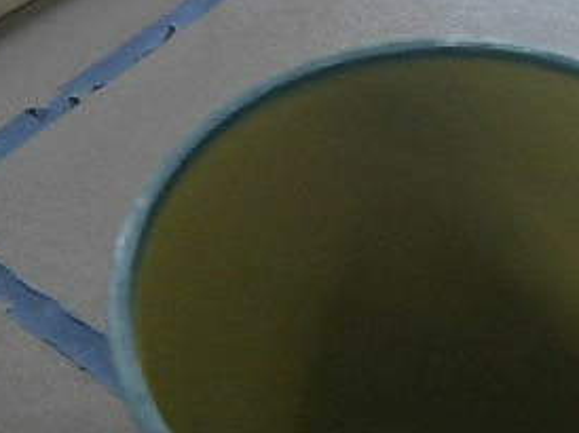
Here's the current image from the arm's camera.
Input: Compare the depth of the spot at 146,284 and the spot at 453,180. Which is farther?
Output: The spot at 453,180
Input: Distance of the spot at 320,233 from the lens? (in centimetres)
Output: 16 centimeters
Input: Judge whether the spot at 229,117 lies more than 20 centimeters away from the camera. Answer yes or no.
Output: No
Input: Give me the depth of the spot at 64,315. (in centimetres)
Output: 24 centimeters
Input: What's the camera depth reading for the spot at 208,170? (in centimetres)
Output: 13 centimeters
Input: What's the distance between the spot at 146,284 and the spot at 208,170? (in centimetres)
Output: 2 centimeters
